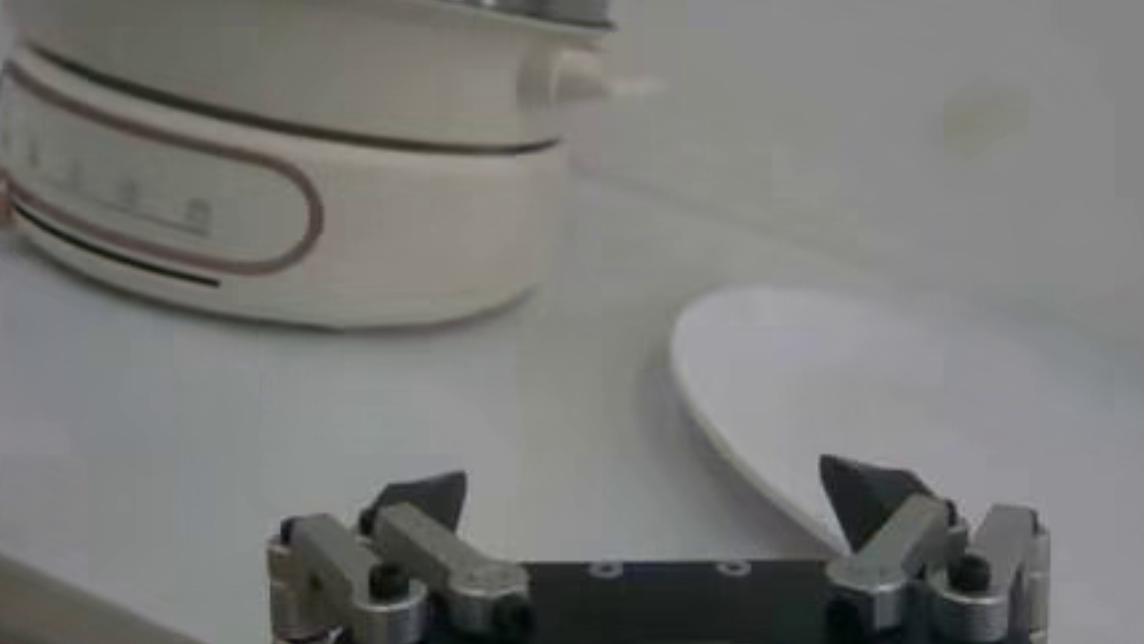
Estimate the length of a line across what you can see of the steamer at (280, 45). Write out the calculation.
Real size: about 24.3 cm
Edges: (12, 32), (597, 61)
Size in the image = sqrt((597 - 12)^2 + (61 - 32)^2) = 586 px
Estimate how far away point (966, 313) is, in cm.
67.8
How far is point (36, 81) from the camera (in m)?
0.35
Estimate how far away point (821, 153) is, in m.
0.73
